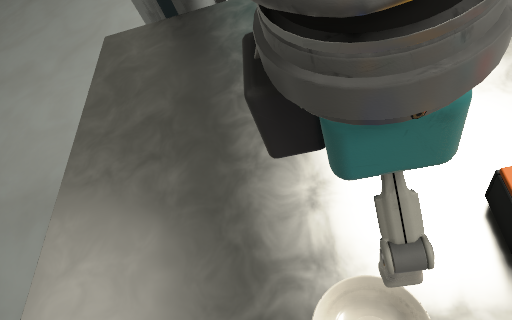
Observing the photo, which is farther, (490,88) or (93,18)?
(93,18)

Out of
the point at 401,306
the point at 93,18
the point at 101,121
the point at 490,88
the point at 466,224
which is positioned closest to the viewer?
the point at 401,306

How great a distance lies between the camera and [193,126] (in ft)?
2.015

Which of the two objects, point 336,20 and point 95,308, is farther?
point 95,308

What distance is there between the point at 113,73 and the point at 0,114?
2094 mm

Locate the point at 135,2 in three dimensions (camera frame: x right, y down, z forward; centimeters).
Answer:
(-31.3, -40.9, 96.9)

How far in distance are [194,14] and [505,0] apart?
791 mm

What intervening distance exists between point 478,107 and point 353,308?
309 millimetres

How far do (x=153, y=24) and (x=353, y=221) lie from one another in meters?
0.632

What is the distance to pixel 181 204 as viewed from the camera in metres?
0.534

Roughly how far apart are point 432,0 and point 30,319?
594 millimetres

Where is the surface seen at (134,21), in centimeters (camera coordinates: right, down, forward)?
(-83.0, -94.6, 254.9)

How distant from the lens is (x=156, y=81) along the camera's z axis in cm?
70.8

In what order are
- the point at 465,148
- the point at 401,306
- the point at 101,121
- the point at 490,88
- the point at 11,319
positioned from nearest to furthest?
the point at 401,306, the point at 465,148, the point at 490,88, the point at 101,121, the point at 11,319

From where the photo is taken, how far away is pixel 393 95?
8.6 centimetres

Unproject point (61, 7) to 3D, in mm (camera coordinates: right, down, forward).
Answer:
(-1559, -1223, 2990)

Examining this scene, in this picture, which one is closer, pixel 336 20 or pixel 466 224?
pixel 336 20

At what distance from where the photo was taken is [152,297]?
46.8 centimetres

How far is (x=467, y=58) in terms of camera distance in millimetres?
82

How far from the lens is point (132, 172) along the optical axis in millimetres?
595

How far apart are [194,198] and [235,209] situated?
68mm

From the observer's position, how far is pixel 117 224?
0.546m

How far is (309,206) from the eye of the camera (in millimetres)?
477
